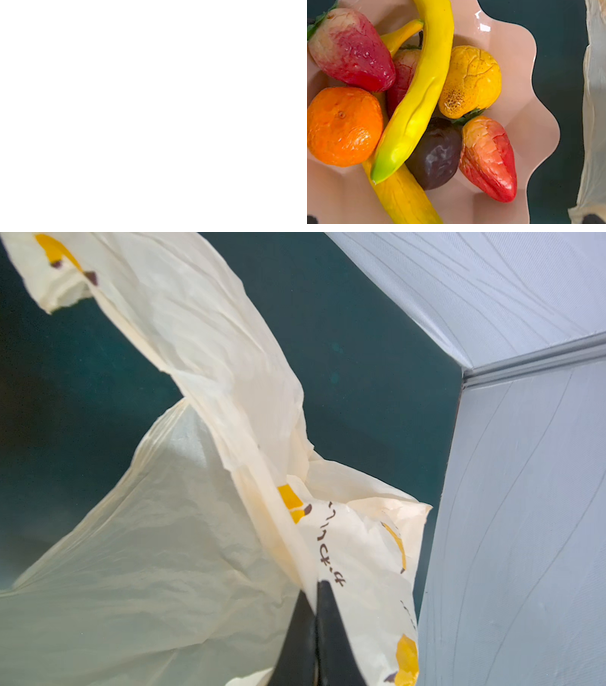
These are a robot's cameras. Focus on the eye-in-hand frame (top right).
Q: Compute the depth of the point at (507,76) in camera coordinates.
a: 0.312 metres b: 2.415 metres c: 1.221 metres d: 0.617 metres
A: a
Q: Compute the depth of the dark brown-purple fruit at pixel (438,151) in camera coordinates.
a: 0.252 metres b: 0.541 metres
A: a
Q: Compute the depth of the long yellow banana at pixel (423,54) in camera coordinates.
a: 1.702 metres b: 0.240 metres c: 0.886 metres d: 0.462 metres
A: b
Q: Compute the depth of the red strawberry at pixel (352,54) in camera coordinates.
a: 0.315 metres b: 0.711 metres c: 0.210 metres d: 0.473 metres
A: c
